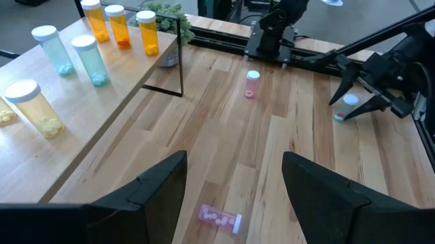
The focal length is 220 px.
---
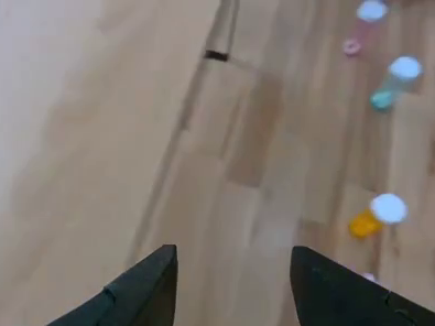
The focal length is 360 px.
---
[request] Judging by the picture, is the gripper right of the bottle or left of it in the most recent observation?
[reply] left
